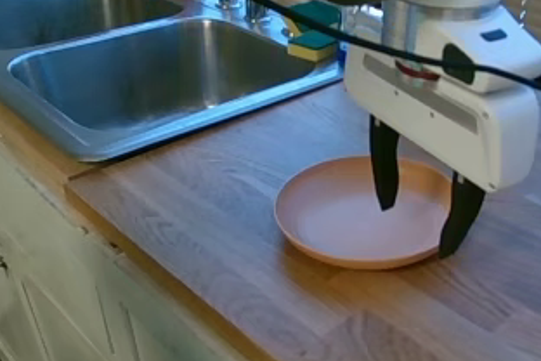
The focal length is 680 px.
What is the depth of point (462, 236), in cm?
57.8
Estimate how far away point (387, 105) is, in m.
0.576
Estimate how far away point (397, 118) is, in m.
0.569
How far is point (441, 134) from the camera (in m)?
0.529
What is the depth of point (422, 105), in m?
0.538
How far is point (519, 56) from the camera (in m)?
0.466
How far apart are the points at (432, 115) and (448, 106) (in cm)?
1.8
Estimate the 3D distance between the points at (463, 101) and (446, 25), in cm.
5.7
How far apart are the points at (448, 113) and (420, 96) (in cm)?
3.5
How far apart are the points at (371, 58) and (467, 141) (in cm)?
12.6
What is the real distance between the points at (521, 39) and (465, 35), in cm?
4.3
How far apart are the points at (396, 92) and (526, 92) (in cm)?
12.1
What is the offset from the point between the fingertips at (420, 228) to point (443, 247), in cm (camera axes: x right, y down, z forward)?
1.6, 1.4, -4.0
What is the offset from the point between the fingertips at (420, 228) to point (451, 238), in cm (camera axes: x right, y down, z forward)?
2.2, 0.6, -5.4
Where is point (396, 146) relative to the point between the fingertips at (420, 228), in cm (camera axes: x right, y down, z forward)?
-2.3, -7.4, -1.1
